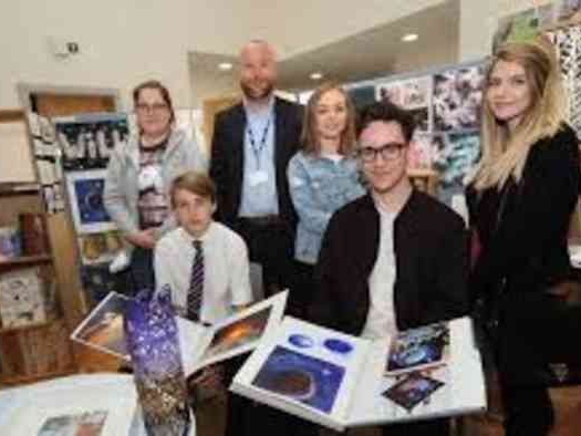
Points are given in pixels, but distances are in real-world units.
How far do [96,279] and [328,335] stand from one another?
2.41 meters

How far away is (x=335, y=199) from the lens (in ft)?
6.08

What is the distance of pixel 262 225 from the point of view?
6.88 feet

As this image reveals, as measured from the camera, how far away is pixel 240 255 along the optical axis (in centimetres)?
182

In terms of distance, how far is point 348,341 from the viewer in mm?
1054

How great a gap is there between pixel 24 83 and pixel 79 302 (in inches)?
77.2

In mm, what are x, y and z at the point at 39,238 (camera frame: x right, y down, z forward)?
(-1489, 121, 2824)

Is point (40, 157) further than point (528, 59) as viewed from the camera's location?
Yes

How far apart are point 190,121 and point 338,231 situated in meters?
2.95

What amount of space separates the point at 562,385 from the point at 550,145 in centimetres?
60

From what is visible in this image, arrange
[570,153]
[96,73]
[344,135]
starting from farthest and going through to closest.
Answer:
[96,73], [344,135], [570,153]

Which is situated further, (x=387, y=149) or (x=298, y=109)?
(x=298, y=109)

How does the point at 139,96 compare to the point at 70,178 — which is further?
the point at 70,178

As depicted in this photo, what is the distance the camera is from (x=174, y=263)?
1808 millimetres

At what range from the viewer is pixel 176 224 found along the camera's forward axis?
85.0 inches

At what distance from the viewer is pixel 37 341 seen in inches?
114

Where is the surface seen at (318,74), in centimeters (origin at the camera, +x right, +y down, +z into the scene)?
(42, -217, 734)

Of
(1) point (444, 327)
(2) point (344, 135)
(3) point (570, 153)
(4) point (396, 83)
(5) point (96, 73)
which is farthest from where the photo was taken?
(5) point (96, 73)

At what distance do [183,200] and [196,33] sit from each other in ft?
12.6

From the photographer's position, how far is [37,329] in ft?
9.50

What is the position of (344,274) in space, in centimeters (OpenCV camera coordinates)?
(15, 16, 134)

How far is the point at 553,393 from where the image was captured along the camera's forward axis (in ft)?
7.64

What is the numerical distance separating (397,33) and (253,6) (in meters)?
1.74
